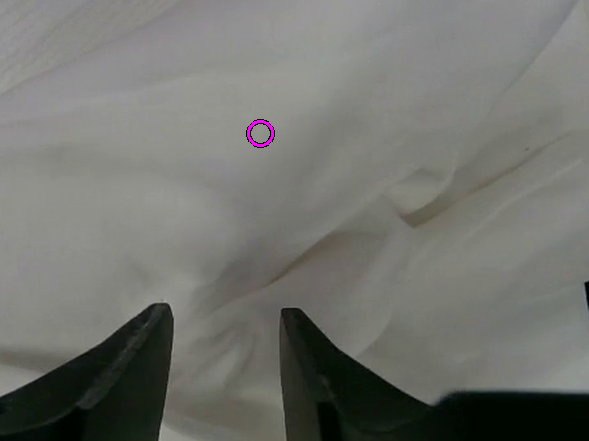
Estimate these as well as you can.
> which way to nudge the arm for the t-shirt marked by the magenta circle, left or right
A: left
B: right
B
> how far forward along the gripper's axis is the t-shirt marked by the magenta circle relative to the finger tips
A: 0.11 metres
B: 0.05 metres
B
